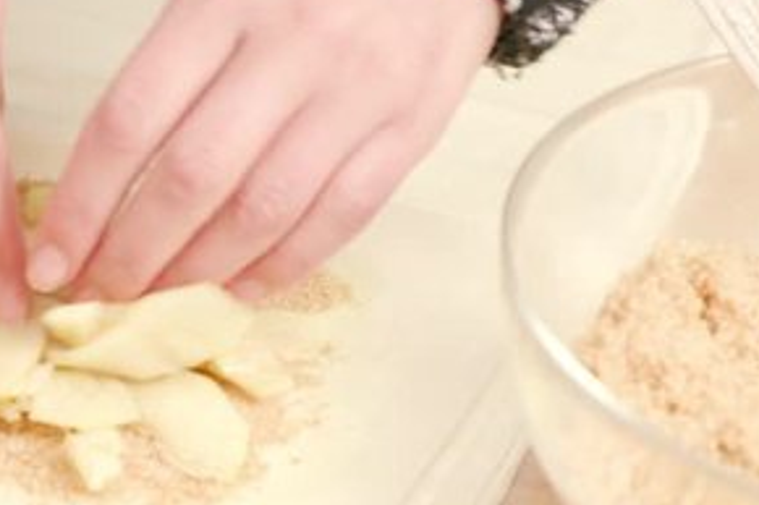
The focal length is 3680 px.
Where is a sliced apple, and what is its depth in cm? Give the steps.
Location: (160, 333)
Edge pixels: (56, 365), (252, 310)
Apparent size = sqrt((252 - 56)^2 + (365 - 310)^2) = 204 px
Physical size ≈ 5.0 cm
Depth = focal length * physical size / apparent size = 3680 * 5.0 / 204 = 90.2 cm
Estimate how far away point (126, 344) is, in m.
0.898
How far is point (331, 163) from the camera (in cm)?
89.6
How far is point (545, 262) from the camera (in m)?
0.859
